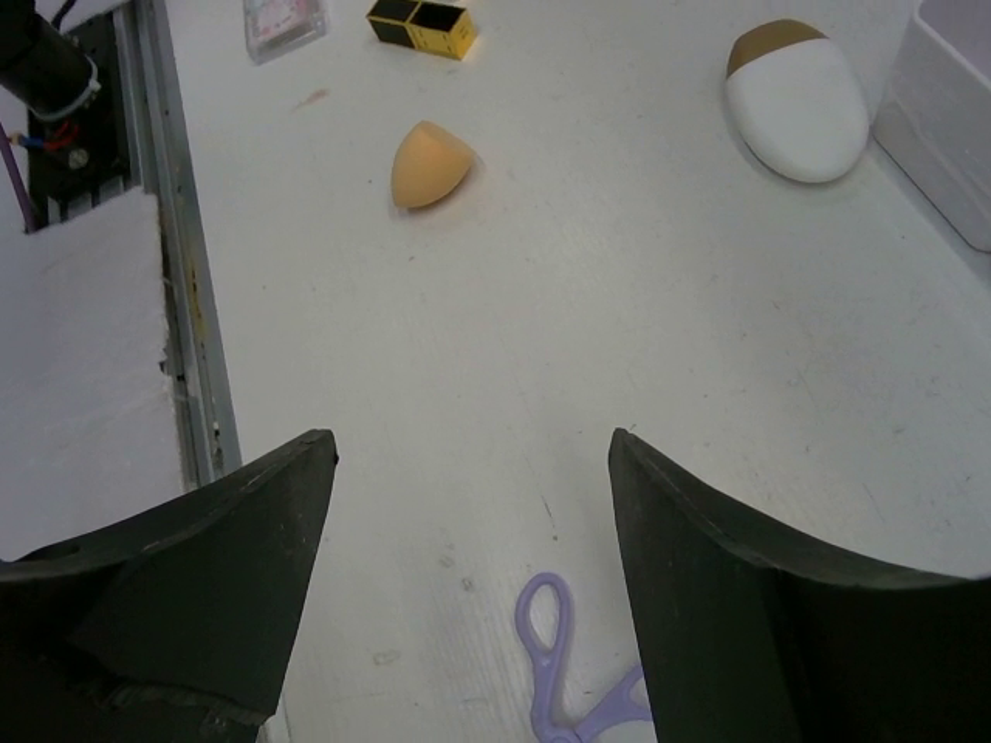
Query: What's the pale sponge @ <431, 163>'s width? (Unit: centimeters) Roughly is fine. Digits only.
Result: 4
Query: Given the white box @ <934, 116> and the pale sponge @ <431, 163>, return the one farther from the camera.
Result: pale sponge
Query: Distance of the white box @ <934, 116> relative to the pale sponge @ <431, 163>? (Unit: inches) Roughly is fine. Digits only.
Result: 10
